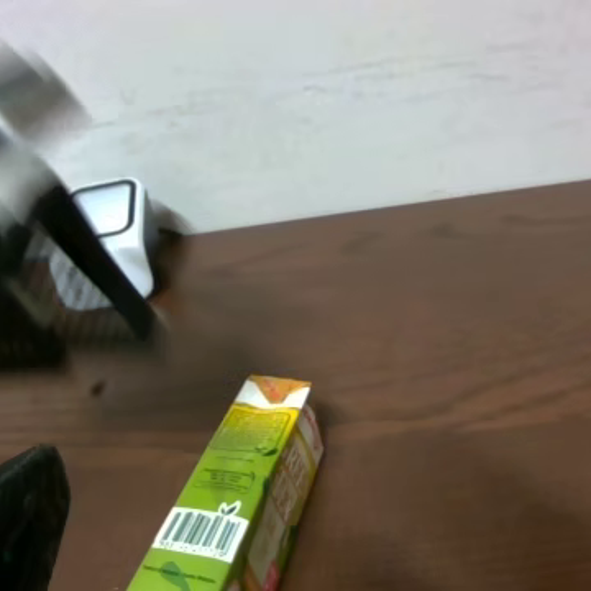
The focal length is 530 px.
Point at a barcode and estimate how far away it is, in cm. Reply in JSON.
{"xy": [199, 532], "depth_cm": 21.8}
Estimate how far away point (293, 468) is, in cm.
26.6
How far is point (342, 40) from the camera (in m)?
0.524
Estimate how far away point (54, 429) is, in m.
0.373
